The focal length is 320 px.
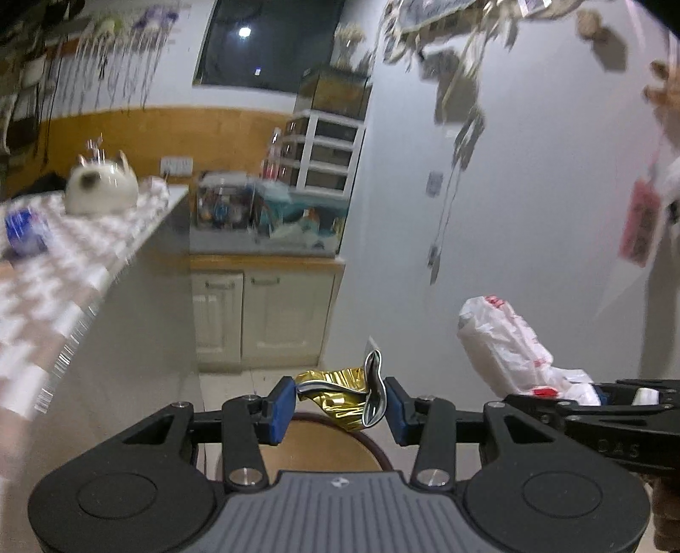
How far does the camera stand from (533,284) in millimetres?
453

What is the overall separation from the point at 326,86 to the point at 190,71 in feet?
2.651

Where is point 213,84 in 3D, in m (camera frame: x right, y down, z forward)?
(-0.622, -1.119, 1.186)

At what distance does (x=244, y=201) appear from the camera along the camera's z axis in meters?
1.175

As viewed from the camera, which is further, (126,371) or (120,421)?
(126,371)

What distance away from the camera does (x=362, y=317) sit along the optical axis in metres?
1.047

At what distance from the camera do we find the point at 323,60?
4.337 feet

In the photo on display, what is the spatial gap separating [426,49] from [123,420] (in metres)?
1.029

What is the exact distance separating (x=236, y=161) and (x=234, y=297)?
2.486 feet

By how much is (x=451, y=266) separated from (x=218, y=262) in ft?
2.463

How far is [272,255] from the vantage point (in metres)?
1.100

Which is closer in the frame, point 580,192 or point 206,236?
point 580,192

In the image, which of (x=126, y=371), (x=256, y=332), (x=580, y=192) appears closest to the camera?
(x=126, y=371)

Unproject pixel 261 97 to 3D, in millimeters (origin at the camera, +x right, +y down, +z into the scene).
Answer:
(-386, -1058, 1286)

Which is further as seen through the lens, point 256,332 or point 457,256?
point 256,332

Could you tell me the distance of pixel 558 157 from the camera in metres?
0.375

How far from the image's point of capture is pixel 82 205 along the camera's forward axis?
43.4cm

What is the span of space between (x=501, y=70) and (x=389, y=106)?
47.0cm

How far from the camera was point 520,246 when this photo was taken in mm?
475

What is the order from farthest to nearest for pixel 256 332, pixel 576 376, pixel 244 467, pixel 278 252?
pixel 256 332 → pixel 278 252 → pixel 576 376 → pixel 244 467

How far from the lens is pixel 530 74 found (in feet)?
1.242

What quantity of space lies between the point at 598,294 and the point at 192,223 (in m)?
1.325

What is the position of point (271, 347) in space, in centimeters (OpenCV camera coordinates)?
(-27.9, 15.4, 128.3)
